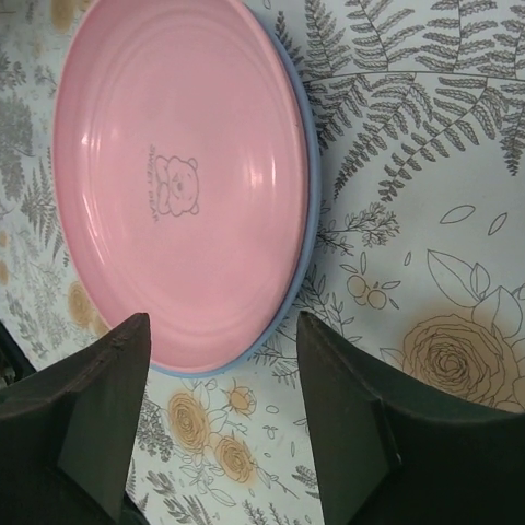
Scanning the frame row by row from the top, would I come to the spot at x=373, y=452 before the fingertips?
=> No.
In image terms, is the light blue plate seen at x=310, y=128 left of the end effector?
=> No
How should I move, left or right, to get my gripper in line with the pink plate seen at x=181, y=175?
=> Left, that's it.
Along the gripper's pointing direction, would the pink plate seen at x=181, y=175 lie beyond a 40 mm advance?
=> Yes
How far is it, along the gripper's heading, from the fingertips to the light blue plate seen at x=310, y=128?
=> About 61 mm.
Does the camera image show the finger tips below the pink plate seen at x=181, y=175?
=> Yes.
